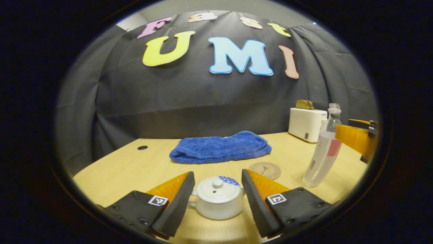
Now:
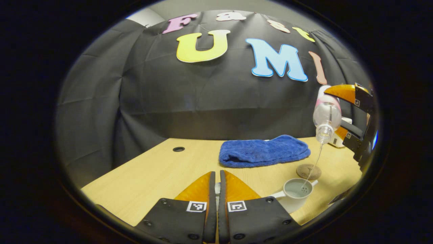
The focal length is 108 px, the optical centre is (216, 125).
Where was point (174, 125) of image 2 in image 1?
[141, 126]
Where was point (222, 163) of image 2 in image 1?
[172, 159]
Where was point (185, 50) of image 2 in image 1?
[150, 54]
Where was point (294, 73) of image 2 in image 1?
[257, 67]
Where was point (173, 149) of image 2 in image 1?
[137, 148]
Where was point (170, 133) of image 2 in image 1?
[139, 134]
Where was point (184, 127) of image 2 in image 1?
[149, 127]
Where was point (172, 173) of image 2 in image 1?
[130, 167]
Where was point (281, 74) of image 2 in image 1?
[242, 70]
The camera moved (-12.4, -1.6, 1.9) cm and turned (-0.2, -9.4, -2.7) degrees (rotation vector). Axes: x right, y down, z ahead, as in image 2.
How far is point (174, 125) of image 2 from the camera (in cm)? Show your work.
Match in image 1: (141, 126)
Lens distortion: too large to triangulate
Depth by eye ~ 61.2 cm
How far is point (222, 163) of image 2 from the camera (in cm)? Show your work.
Match in image 1: (172, 159)
Lens distortion: too large to triangulate
Depth by eye ~ 34.2 cm
